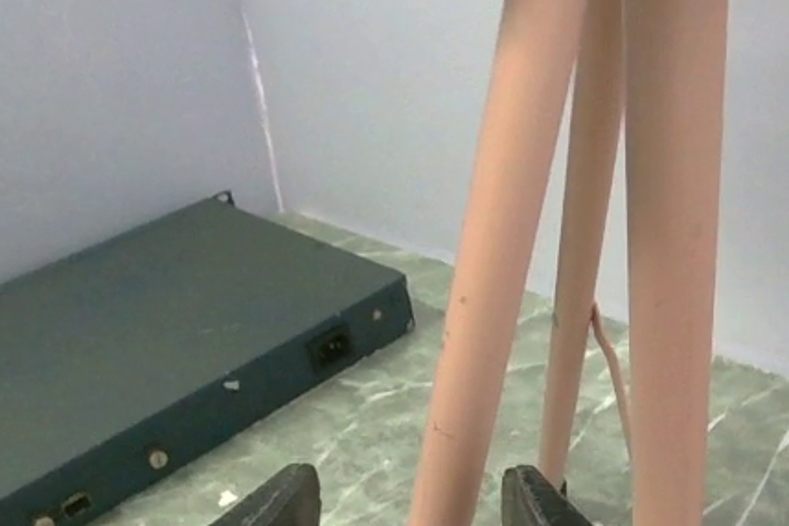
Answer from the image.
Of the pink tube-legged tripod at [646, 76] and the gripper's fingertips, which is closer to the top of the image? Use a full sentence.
The pink tube-legged tripod at [646, 76] is closer to the top edge than the gripper's fingertips.
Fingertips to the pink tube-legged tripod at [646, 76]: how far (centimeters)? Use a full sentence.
The gap between the jaw tips and the pink tube-legged tripod at [646, 76] is about 8.7cm.
